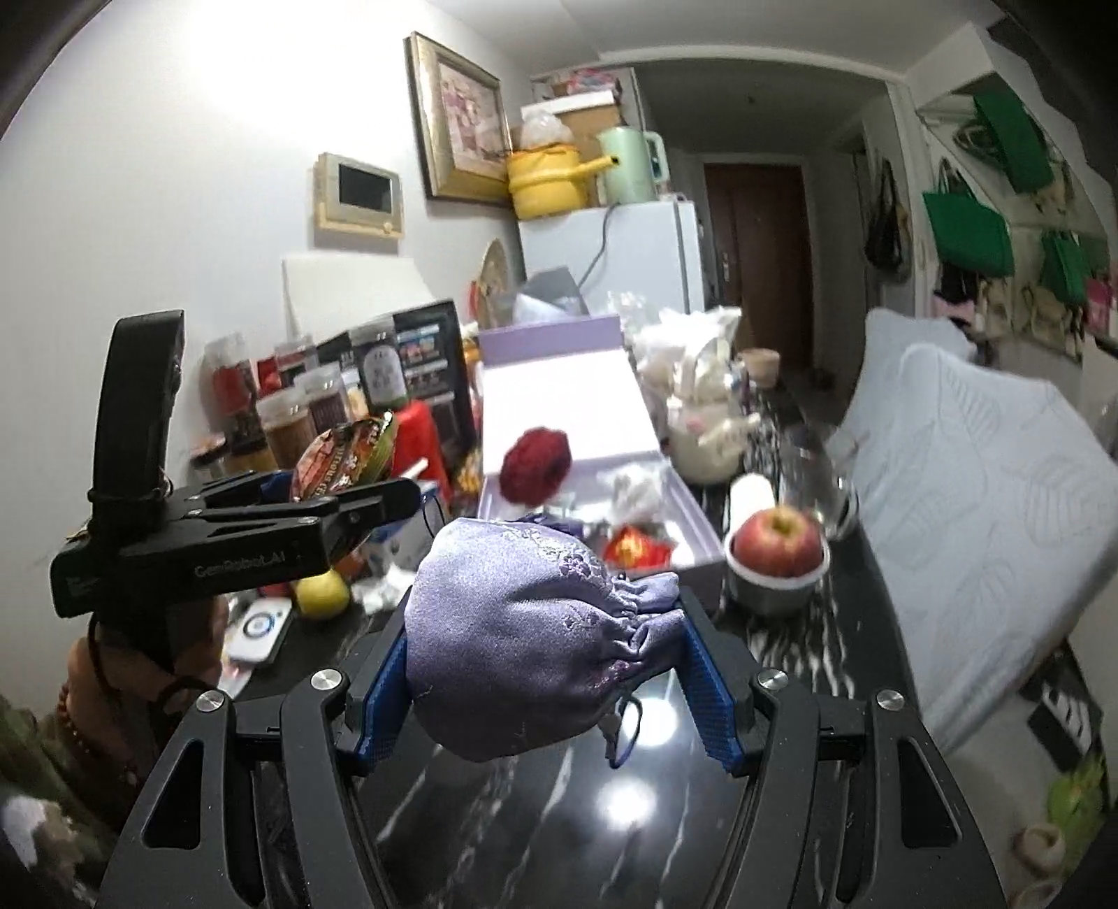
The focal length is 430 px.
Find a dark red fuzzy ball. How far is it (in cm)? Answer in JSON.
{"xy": [537, 465], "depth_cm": 45.0}
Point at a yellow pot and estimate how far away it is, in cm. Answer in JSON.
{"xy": [549, 178], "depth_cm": 97.0}
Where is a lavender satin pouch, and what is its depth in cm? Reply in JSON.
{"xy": [525, 642], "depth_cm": 8.8}
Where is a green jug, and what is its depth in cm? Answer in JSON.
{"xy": [630, 181], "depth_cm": 97.3}
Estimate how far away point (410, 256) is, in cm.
81.0
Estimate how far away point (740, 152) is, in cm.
270.6
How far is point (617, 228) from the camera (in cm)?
103.3
